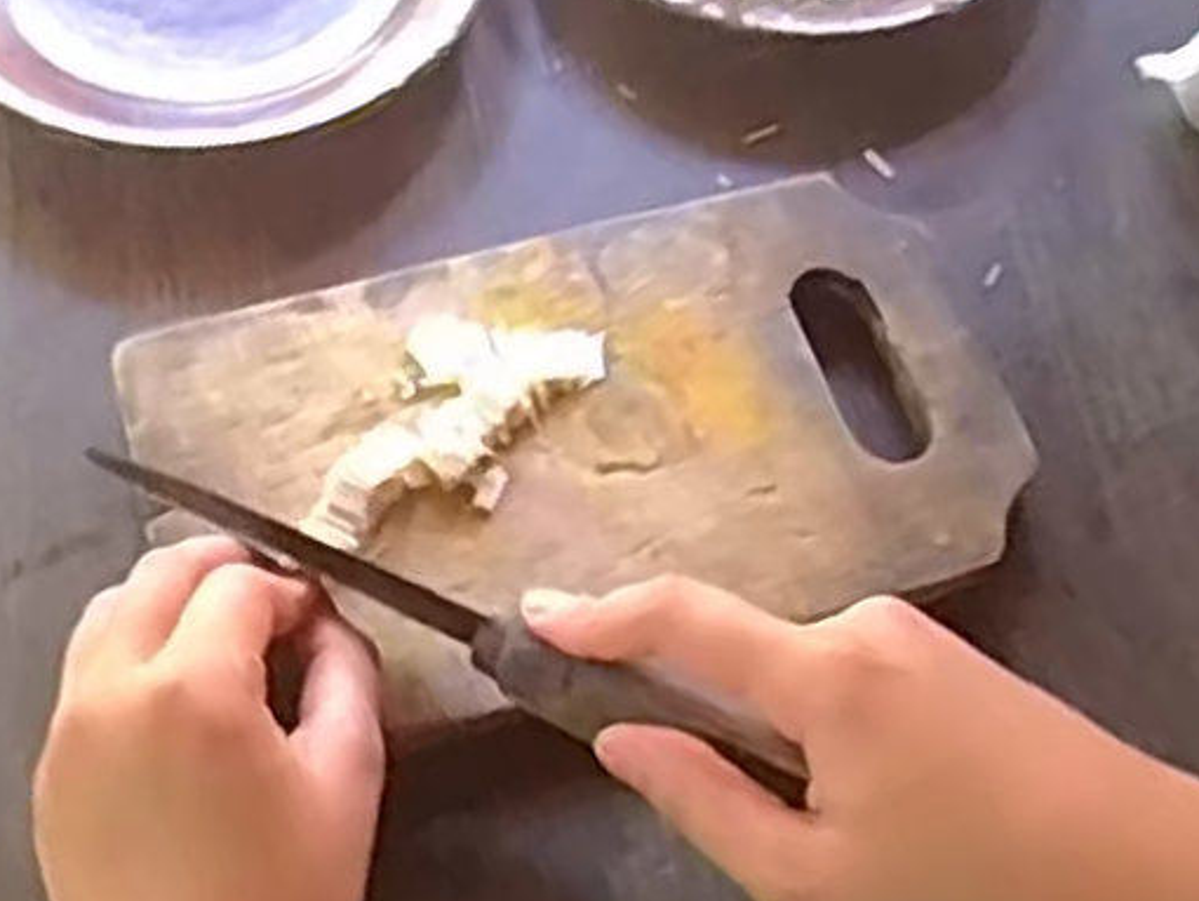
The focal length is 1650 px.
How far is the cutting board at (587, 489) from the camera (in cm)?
45.9
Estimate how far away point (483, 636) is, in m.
0.40
